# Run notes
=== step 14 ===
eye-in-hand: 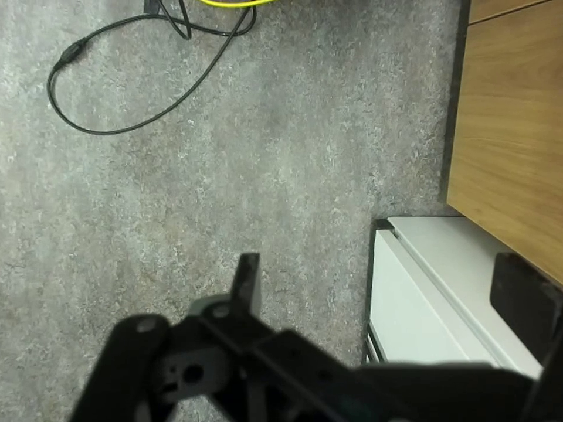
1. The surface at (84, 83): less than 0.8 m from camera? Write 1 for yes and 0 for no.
0
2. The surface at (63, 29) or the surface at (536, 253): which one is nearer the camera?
the surface at (536, 253)
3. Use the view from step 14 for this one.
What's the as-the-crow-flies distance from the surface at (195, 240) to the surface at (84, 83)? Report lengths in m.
0.6 m
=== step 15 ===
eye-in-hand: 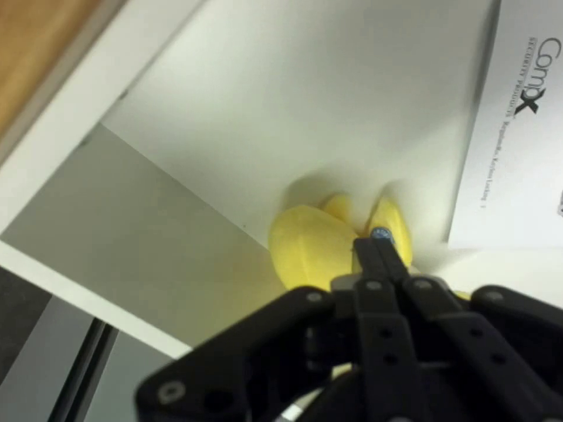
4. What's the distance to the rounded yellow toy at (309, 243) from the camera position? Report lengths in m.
0.2 m
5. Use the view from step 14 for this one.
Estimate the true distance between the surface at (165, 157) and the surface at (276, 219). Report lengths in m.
0.4 m
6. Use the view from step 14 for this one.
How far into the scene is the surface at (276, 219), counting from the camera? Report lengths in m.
1.3 m
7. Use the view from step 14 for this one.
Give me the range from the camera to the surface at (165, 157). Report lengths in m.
1.3 m
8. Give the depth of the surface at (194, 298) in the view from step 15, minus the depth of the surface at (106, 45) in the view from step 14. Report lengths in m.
-1.0 m
